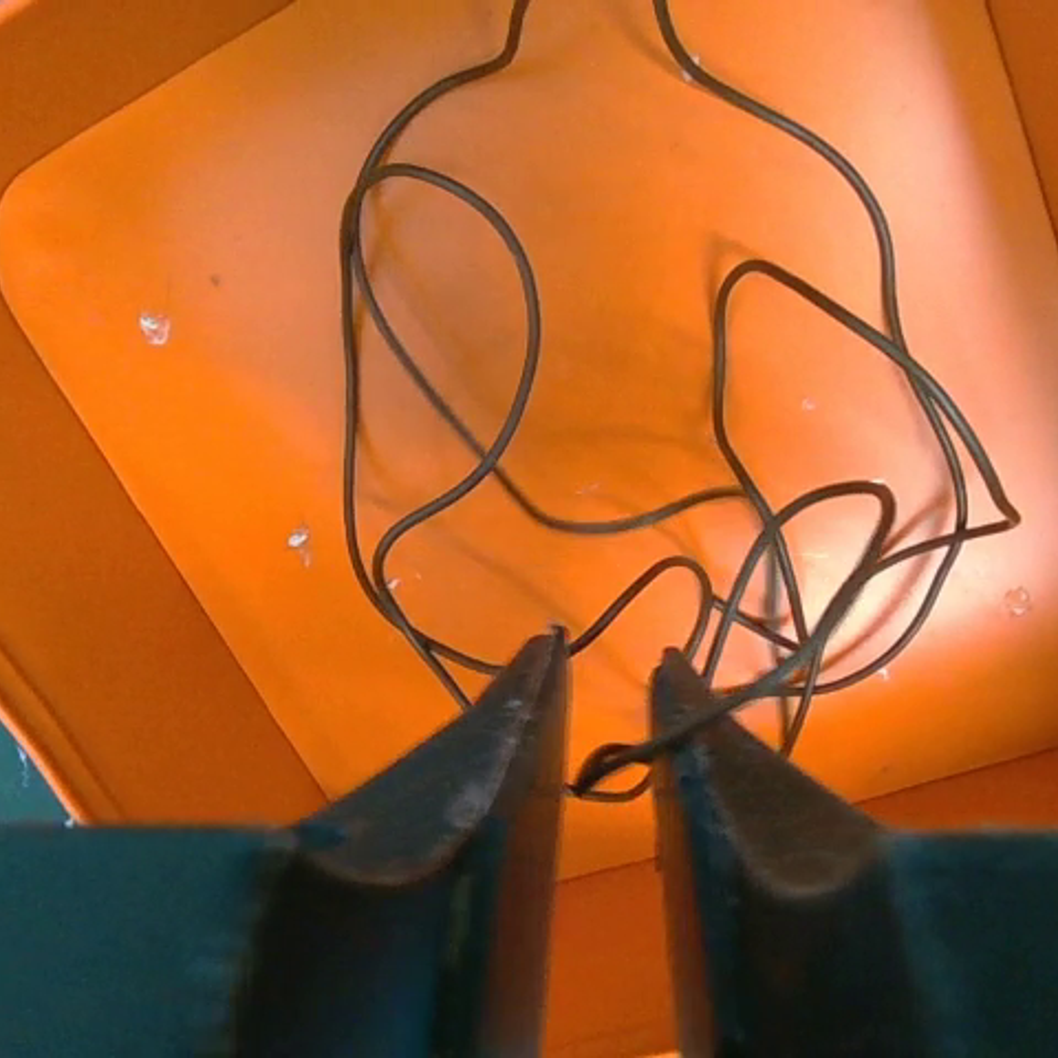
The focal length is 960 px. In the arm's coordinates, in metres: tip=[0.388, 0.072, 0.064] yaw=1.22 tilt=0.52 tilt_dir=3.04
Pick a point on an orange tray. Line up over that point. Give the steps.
Orange tray: at (27, 254)
Going straight down, the gripper lands at: (634, 550)
Gap right in the picture ~ -0.117 m
Gap up in the picture ~ 0.055 m
Picture right, in the arm's axes = (cos(yaw), sin(yaw)) = (cos(1.22), sin(1.22)) = (0.344, 0.939)
Picture up, in the arm's axes = (-sin(yaw), cos(yaw)) = (-0.939, 0.344)
Move = gap right * picture right + gap up * picture up = -0.117 * (0.344, 0.939) + 0.055 * (-0.939, 0.344) = (-0.092, -0.091) m
New position = tip + move = (0.388, 0.072) + (-0.092, -0.091) = (0.296, -0.019) m
Length of the move = sqrt((-0.092)**2 + (-0.091)**2) = 0.129 m
Lined up before moving (within 0.02 m)? 0.129 >= 0.02, so no
